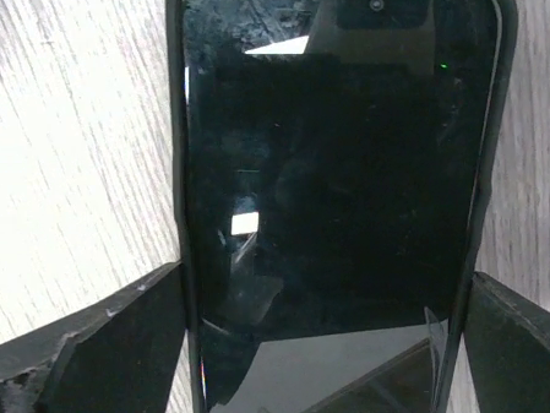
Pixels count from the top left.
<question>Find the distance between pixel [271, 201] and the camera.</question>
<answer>It's 129 millimetres away.</answer>
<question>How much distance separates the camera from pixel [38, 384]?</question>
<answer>It's roughly 76 millimetres from the lens.</answer>
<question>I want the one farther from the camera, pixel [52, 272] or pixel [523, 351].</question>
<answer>My answer is pixel [52, 272].</answer>
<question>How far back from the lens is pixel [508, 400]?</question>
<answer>99 millimetres.</answer>
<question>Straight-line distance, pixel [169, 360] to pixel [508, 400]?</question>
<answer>Around 79 millimetres, point to point.</answer>
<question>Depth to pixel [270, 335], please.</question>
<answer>I'd say 145 millimetres.</answer>
